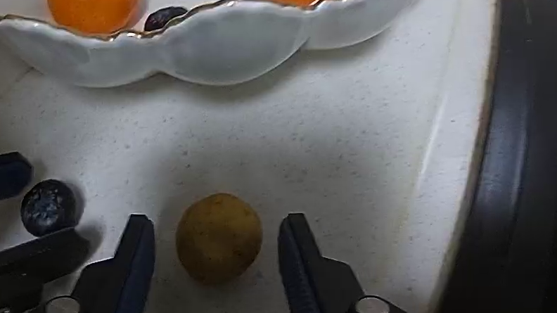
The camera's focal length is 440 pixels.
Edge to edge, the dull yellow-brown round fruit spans three centimetres.
